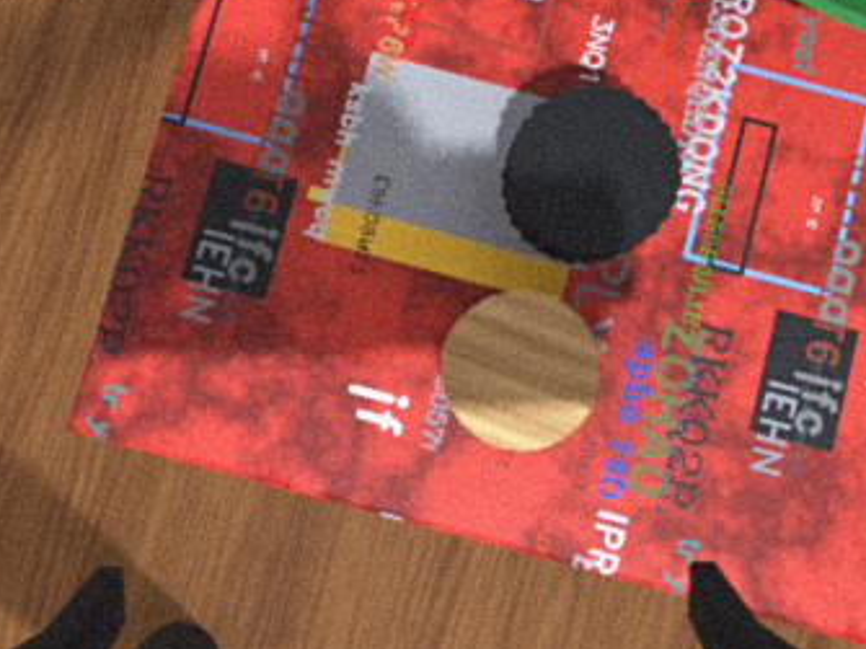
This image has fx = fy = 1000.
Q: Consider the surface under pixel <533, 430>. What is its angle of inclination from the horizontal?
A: about 0 deg
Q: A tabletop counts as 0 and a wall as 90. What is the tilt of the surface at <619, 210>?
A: about 0 deg
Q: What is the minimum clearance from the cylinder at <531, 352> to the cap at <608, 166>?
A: about 0.5 in
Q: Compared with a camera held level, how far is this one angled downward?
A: about 89 deg
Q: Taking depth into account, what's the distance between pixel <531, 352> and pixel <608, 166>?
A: about 2.0 in
